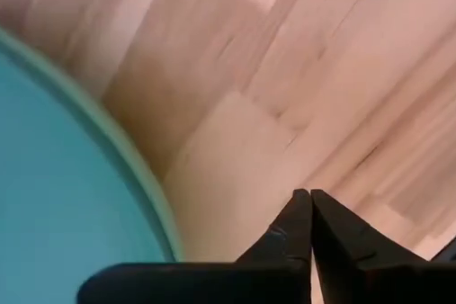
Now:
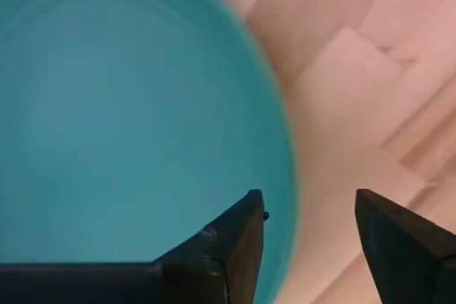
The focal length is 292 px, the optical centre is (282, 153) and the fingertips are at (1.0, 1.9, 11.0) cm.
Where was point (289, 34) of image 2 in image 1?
[174, 88]
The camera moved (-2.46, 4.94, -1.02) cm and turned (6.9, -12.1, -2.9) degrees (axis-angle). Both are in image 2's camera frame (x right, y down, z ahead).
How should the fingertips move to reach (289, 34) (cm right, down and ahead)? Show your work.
Match in image 1: (174, 88)
Lens distortion: small
Corrected for the turn = (174, 88) rotated by (-6.9, 12.1, 2.9) degrees = (244, 123)
Parallax in y = 123 − 34 = 89 px
Pixels from centre = 123 − 153 = -30 px
Depth = (focal length × move down − pixels from centre × move ahead) ÷ parallax = (292 × 4.94 − (-30) × (-1.02)) ÷ 89 = (1442.48 − 30.6) ÷ 89 = 1411.88 ÷ 89 = 15.9 cm
Right of the camera = (x − centre x) × depth ÷ focal length = (289 − 282) × 15.9 ÷ 292 = 0.4 cm
Down from the camera = (y − centre y) × depth ÷ focal length = (34 − 153) × 15.9 ÷ 292 = -6.5 cm
Offset = (right, down, depth) − fingertips = (0.4, -6.5, 15.9) − (1.0, 1.9, 11.0) = (-0.6, -8.4, 4.9) cm
Between the fingers? no
